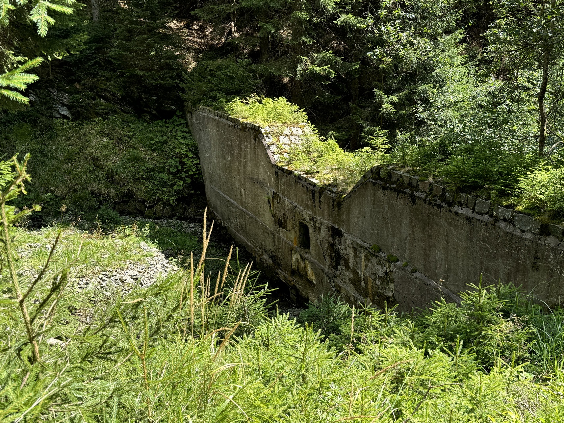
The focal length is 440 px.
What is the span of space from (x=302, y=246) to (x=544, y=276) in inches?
195

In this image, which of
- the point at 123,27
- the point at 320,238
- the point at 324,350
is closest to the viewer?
the point at 324,350

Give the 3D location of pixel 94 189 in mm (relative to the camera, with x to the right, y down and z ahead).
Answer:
(-5614, -646, 13211)

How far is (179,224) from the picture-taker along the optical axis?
12.8m

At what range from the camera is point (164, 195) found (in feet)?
44.9

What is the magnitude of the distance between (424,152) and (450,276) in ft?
6.07

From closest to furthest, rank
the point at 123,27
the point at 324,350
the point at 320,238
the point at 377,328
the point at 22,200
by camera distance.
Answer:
the point at 324,350 → the point at 377,328 → the point at 320,238 → the point at 22,200 → the point at 123,27

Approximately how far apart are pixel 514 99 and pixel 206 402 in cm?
953

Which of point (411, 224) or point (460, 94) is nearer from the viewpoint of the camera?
point (411, 224)

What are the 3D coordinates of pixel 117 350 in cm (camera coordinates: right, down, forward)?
(-84, 71, 225)

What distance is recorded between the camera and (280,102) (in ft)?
34.8

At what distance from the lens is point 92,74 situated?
16.8 m

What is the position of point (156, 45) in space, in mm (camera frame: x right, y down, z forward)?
(-4408, -5826, 15445)

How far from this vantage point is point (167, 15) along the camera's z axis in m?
16.1

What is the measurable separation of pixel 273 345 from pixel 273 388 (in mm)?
766

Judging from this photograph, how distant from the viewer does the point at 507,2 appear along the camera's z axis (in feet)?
22.2

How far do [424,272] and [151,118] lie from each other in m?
13.2

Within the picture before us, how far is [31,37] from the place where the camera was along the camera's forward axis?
9.94m

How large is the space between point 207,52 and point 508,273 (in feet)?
50.6

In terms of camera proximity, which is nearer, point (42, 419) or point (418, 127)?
point (42, 419)

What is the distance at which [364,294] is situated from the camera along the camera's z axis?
708cm

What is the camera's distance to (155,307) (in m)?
2.64

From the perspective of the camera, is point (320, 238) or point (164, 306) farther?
point (320, 238)
